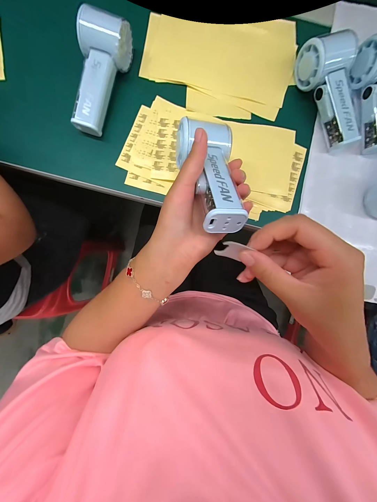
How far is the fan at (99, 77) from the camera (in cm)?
28.1
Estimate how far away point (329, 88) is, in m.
0.261
